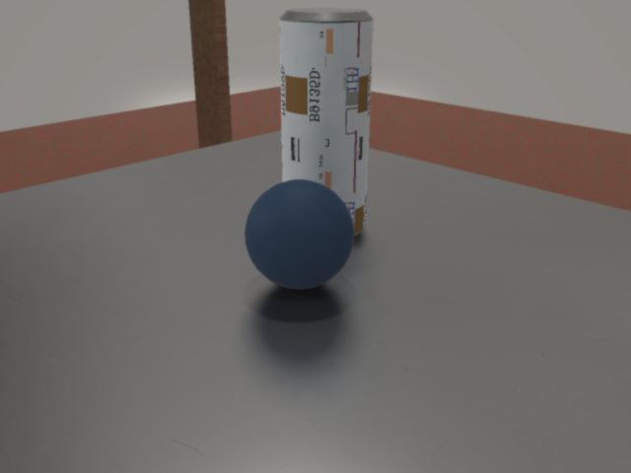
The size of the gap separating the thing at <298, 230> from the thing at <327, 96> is 0.9in.
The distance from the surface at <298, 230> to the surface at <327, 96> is 3.6in.
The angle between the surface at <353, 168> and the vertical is 0°.
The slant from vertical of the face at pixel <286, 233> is 25°.
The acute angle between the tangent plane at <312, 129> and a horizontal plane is 90°.
